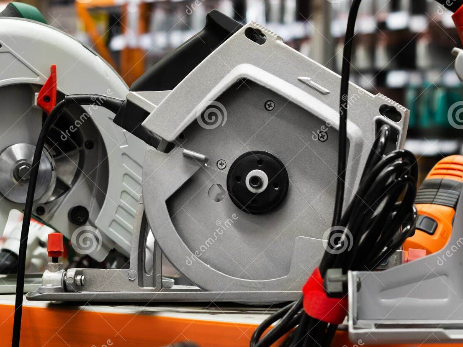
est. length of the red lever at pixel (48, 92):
2.2 inches.
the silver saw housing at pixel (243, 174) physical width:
9.7 inches.
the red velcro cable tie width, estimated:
1.4 inches.
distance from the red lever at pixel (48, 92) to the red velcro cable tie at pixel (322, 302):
19.3 inches.
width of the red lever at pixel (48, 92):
0.7 inches.
